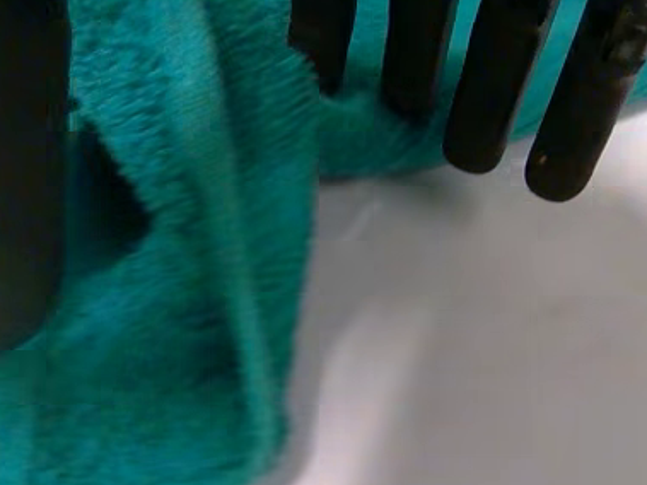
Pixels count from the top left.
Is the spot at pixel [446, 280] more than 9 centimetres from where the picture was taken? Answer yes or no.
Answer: Yes.
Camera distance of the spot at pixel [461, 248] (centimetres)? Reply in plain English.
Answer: The range from the camera to the spot at pixel [461, 248] is 15.9 centimetres.
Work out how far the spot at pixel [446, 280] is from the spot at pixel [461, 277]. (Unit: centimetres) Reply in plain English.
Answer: The direct distance between the spot at pixel [446, 280] and the spot at pixel [461, 277] works out to 0.4 centimetres.
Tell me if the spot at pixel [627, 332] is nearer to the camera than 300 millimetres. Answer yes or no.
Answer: Yes.
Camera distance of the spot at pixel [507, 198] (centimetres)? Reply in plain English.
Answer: The estimated depth of the spot at pixel [507, 198] from the camera is 17.0 centimetres.
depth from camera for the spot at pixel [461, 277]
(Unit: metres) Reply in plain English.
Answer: The spot at pixel [461, 277] sits 0.153 metres from the camera.
